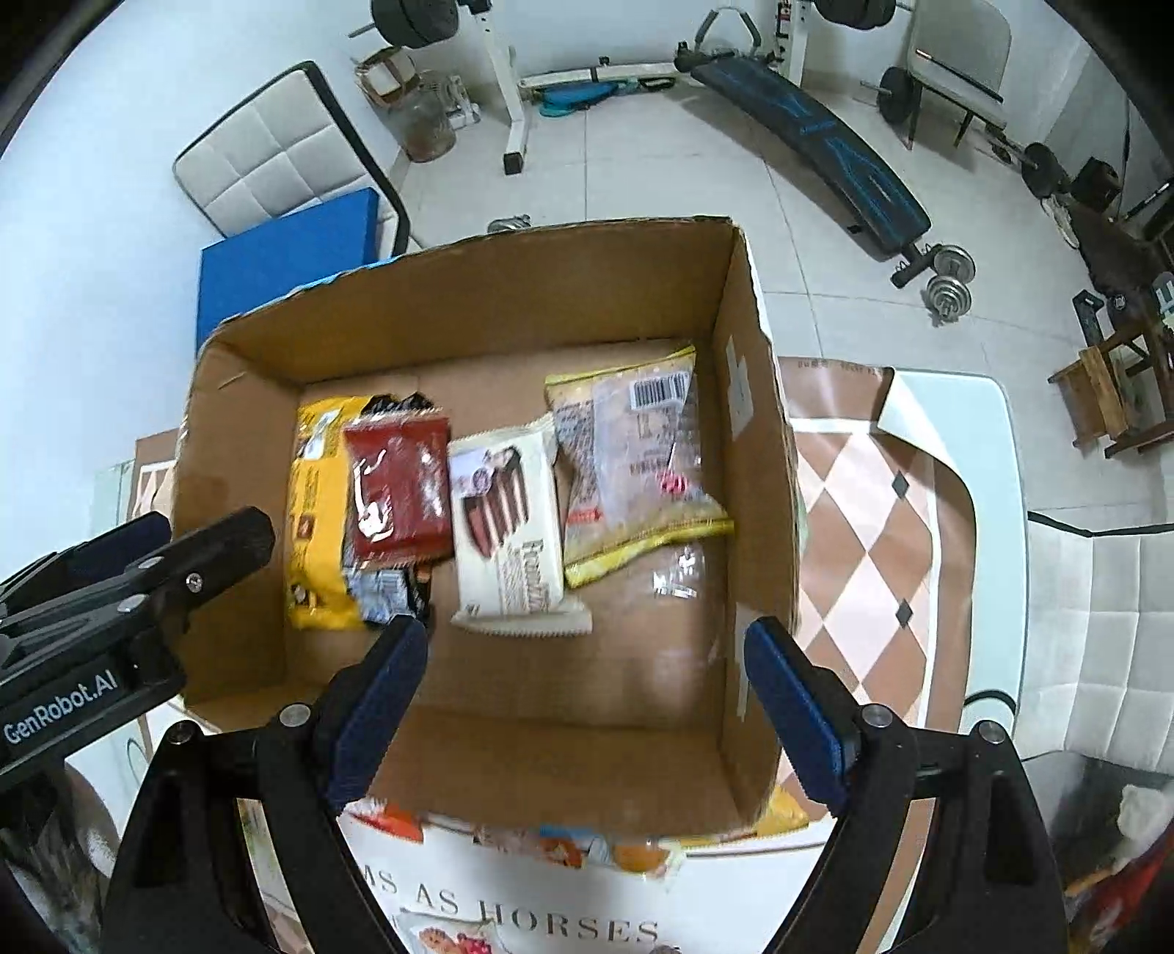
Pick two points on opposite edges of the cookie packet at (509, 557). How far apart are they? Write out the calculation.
Actual size ≈ 12.2 cm
Edge pixels: (486, 432), (524, 635)
Size in pixels = sqrt((524 - 486)^2 + (635 - 432)^2) = 207 px
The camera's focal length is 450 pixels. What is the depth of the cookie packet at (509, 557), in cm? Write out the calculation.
Depth = focal length * actual size / size in pixels = 450 * 12.2 / 207 = 26.5 cm
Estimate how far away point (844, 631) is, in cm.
24.9
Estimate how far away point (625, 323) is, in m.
0.272
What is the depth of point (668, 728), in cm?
25.0
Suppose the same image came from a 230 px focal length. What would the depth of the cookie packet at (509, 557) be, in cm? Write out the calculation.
Depth = focal length * actual size / size in pixels = 230 * 12.2 / 207 = 13.6 cm
